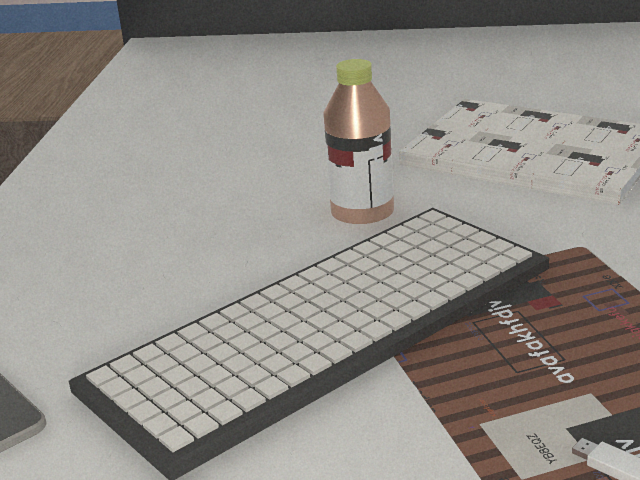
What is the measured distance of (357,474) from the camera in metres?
0.66

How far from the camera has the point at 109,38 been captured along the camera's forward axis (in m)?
1.86

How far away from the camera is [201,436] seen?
677 mm

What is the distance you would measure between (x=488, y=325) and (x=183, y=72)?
68.5 centimetres

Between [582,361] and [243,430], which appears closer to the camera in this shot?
[243,430]

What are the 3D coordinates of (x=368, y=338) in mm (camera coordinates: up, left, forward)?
(-70, -34, 756)

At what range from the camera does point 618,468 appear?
632mm

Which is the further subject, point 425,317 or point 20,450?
point 425,317

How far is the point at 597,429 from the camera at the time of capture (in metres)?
0.68

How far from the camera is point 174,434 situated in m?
0.68

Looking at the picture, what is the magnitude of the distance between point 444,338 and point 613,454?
0.17 meters

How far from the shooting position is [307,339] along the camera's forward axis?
76.0 cm

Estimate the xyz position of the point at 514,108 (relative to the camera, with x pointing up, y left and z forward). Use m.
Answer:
(0.138, -0.204, 1.120)

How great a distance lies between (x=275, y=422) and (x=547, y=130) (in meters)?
0.50

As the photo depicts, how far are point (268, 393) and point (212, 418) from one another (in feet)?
0.13

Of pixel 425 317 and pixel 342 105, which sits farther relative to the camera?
pixel 342 105

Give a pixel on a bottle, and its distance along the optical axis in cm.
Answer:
[358, 147], 91.2 cm

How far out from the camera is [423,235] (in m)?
0.89
